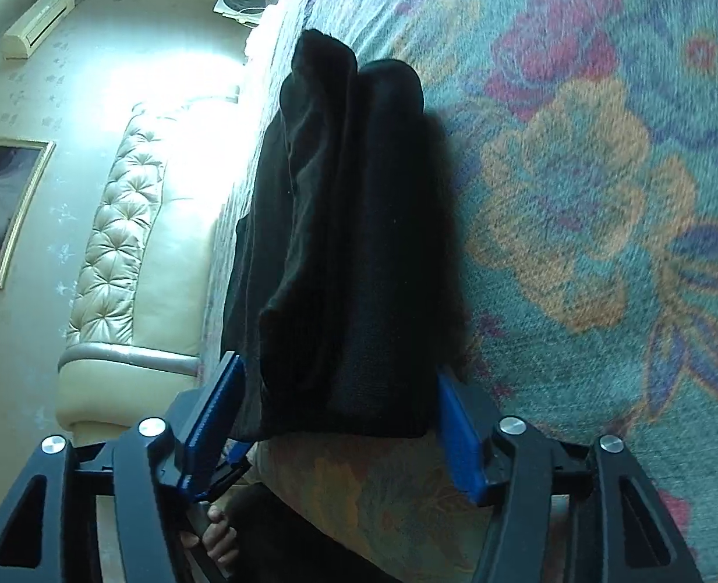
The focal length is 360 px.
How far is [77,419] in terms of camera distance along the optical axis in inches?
35.29

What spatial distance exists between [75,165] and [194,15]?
1652mm

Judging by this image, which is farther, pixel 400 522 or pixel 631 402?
pixel 400 522

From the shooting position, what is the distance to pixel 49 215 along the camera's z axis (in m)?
1.274

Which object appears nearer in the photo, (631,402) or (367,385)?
(631,402)

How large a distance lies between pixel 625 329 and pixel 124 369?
1.310 meters

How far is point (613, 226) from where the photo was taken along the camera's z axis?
0.265ft

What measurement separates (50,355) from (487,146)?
1769 millimetres

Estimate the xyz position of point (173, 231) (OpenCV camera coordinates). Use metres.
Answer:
(-0.723, -0.230, 1.258)

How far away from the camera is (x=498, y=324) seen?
119 mm

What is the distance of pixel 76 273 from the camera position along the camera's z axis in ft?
4.220

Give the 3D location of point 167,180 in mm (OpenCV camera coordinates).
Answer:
(-813, -471, 1325)

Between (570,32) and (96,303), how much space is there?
4.863ft

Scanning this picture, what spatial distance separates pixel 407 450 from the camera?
0.151m

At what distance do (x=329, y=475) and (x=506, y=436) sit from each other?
0.168m

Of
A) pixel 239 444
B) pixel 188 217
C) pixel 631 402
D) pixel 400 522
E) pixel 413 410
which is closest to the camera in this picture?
pixel 631 402

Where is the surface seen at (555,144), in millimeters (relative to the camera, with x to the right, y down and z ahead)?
(66, -47, 99)

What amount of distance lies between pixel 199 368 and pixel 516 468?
3.953ft

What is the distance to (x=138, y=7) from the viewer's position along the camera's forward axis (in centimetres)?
182.0

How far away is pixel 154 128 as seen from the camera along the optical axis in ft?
4.585

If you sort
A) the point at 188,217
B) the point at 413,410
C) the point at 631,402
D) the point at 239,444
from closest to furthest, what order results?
the point at 631,402
the point at 413,410
the point at 239,444
the point at 188,217

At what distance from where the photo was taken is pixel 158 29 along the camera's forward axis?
71.80 inches

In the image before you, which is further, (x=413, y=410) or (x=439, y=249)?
(x=439, y=249)
